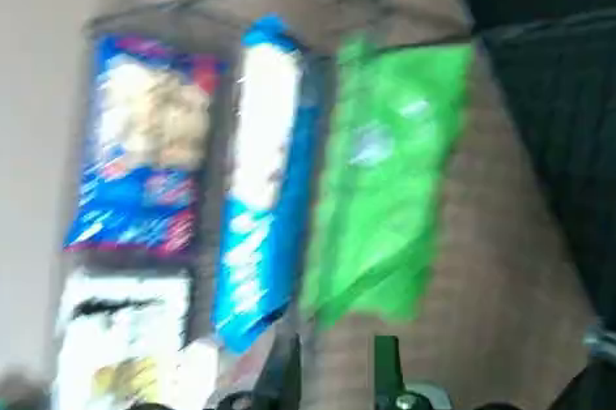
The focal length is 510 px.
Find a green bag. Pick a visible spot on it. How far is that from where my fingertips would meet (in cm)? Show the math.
Where the fingertips would meet: pixel (340, 358), depth ≈ 15.6 cm
Green bag: pixel (396, 120), depth ≈ 19.7 cm
Ahead = object depth − fingertip depth = 19.7 − 15.6 = 4.1 cm
Right of the fingertips ≈ 2.0 cm
Down from the fingertips ≈ -7.8 cm
Straight-line distance = √(ahead² + right² + down²) = √(4.1² + 2.0² + (-7.8)²) = 9.0 cm
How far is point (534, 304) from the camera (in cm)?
83.9
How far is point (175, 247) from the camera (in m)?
0.50
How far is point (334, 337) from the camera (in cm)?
65.2
